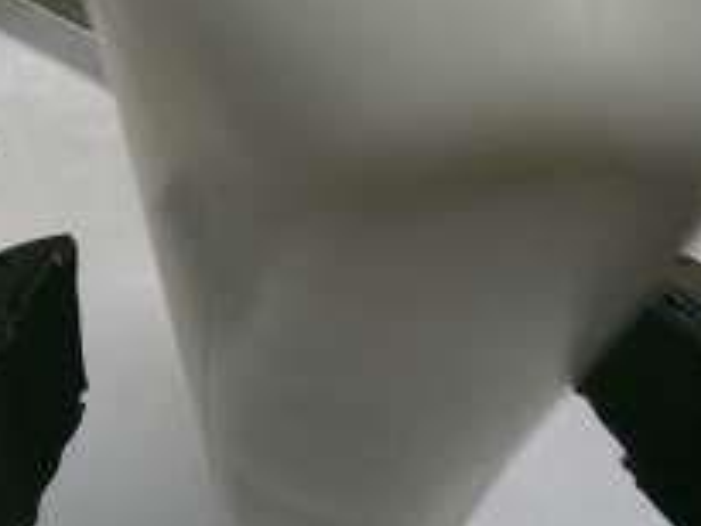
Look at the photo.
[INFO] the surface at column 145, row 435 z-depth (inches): 8
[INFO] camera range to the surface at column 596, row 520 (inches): 8
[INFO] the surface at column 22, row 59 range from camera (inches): 12
